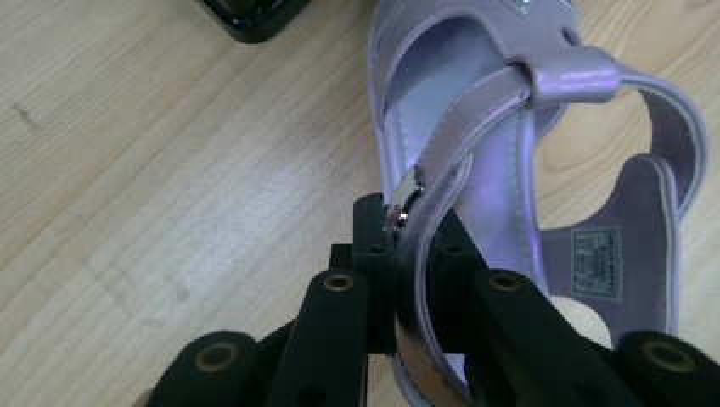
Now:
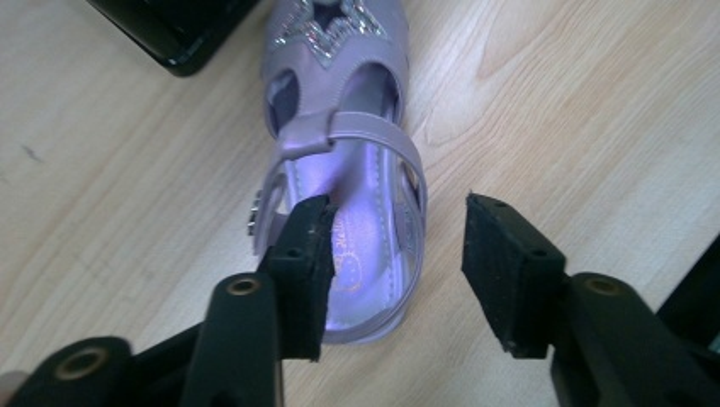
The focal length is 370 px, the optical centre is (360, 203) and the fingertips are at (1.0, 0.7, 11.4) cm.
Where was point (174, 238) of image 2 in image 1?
[220, 249]
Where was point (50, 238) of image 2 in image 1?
[44, 232]
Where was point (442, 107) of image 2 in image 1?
[567, 126]
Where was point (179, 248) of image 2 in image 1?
[226, 262]
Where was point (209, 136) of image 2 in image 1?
[277, 123]
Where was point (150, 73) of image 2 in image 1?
[202, 31]
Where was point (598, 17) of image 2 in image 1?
out of view
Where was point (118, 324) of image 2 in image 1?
[135, 355]
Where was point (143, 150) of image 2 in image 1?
[186, 129]
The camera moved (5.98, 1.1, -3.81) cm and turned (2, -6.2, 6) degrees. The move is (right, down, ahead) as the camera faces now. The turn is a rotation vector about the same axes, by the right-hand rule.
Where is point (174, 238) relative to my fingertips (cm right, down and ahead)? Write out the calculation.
Match in image 1: (220, 249)
Lens distortion: small
With the camera's turn undone = (220, 249) rotated by (-2, 6.2, -6) degrees = (269, 272)
Parallax in x = 269 - 174 = 95 px
Pixels from centre = 269 - 360 = -91 px
Depth = (focal length * move right - pixels from centre * move ahead) / parallax = (370 * 5.98 - (-91) * (-3.81)) / 95 = (2212.6 - 346.71) / 95 = 1865.89 / 95 = 19.6 cm
Right of the camera = (x - centre x) * depth / focal length = (174 - 360) * 19.6 / 370 = -9.9 cm
Down from the camera = (y - centre y) * depth / focal length = (238 - 203) * 19.6 / 370 = 1.9 cm
From the fingertips = (right, down, depth) - fingertips = (-9.9, 1.9, 19.6) - (1.0, 0.7, 11.4) = (-10.9, 1.2, 8.2) cm
Between the fingers? no
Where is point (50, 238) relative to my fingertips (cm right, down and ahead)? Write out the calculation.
Match in image 1: (44, 232)
Lens distortion: small
With the camera's turn undone = (44, 232) rotated by (-2, 6.2, -6) degrees = (111, 271)
Parallax in x = 111 - 50 = 61 px
Pixels from centre = 111 - 360 = -249 px
Depth = (focal length * move right - pixels from centre * move ahead) / parallax = (370 * 5.98 - (-249) * (-3.81)) / 61 = (2212.6 - 948.69) / 61 = 1263.91 / 61 = 20.7 cm
Right of the camera ~ -17.6 cm
Down from the camera ~ 2.0 cm
From the fingertips = (right, down, depth) - fingertips = (-17.6, 2.0, 20.7) - (1.0, 0.7, 11.4) = (-18.6, 1.3, 9.3) cm
Between the fingers? no
